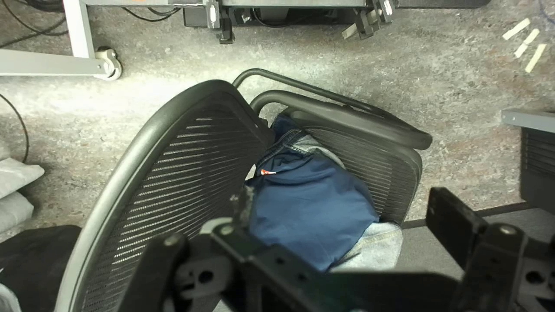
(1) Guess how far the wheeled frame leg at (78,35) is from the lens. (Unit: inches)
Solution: approx. 41.6 in
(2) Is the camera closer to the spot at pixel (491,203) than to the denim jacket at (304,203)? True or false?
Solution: false
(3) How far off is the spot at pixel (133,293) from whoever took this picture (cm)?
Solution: approx. 8.5 cm
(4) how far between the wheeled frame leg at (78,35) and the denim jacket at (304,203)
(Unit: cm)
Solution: approx. 94.2 cm
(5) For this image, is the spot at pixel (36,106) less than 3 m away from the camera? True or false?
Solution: true
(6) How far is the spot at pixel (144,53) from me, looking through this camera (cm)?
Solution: approx. 117.5 cm
